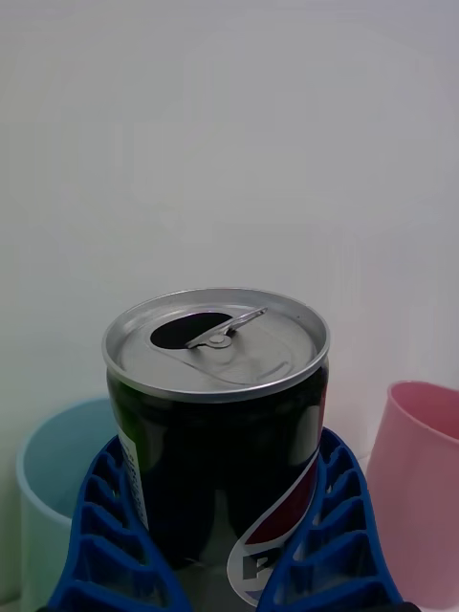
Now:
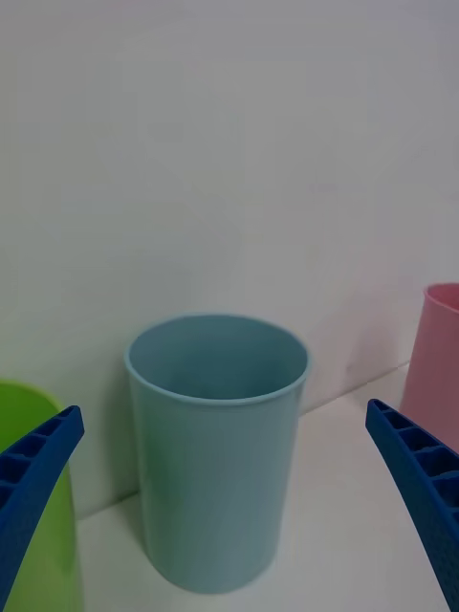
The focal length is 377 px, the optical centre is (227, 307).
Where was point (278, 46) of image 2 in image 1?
[251, 130]
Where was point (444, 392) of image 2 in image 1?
[398, 506]
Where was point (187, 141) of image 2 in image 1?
[140, 213]
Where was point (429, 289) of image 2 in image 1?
[394, 388]
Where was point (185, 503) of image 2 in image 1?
out of view
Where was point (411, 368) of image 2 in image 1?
[367, 470]
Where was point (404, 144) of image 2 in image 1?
[379, 235]
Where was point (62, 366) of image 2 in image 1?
out of view
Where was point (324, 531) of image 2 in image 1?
out of view
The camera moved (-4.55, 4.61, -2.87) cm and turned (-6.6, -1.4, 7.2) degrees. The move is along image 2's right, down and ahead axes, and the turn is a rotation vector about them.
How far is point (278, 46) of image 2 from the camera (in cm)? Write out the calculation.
In image 1: (251, 130)
Lens distortion: small
With the camera's turn undone = (251, 130) rotated by (6.6, 1.4, -7.2) degrees = (235, 71)
Disparity in x = 235 - 278 = -43 px
Pixels from centre = 235 - 227 = 8 px
Depth = (focal length * move right - pixels from centre * move ahead) / disparity = (377 * (-4.55) - 8 * (-2.87)) / (-43) = (-1715.35 - (-22.96)) / (-43) = -1692.39 / (-43) = 39.4 cm
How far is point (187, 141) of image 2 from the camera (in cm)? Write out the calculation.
In image 1: (140, 213)
Lens distortion: small
With the camera's turn undone = (140, 213) rotated by (6.6, 1.4, -7.2) degrees = (133, 178)
Disparity in x = 133 - 187 = -54 px
Pixels from centre = 133 - 227 = -94 px
Depth = (focal length * move right - pixels from centre * move ahead) / disparity = (377 * (-4.55) - (-94) * (-2.87)) / (-54) = (-1715.35 - 269.78) / (-54) = -1985.13 / (-54) = 36.8 cm
